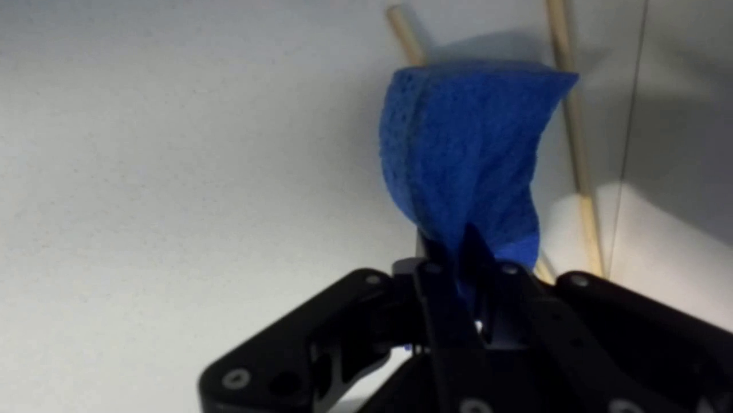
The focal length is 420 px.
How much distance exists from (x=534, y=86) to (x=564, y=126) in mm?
41

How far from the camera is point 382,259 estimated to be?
0.614 ft

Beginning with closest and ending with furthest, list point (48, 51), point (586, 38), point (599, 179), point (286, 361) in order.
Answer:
point (286, 361) → point (48, 51) → point (586, 38) → point (599, 179)

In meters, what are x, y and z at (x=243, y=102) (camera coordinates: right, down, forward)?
(-0.043, -0.036, 0.143)

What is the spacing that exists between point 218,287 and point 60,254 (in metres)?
0.056

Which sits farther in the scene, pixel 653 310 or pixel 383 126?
pixel 383 126

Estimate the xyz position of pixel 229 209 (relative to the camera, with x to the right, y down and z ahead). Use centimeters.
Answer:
(-5.3, 0.0, 16.0)

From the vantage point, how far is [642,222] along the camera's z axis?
0.199 metres

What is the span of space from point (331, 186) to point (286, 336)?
0.079 meters

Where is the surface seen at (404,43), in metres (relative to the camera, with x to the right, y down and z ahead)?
(0.012, -0.057, 0.147)

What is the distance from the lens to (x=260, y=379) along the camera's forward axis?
84mm

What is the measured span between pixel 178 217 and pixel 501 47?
0.135 m

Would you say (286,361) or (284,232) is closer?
(286,361)

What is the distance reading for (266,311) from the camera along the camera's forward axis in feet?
0.606

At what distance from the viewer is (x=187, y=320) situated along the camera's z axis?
0.177 m

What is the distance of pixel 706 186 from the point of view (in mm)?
164

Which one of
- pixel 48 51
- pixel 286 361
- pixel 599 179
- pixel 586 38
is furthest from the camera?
pixel 599 179

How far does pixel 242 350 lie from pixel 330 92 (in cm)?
9.3

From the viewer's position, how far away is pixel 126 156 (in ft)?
0.467

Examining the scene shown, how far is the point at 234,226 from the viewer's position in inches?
6.42

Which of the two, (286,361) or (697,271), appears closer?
(286,361)

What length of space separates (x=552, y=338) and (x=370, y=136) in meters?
0.097

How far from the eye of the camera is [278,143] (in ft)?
0.501
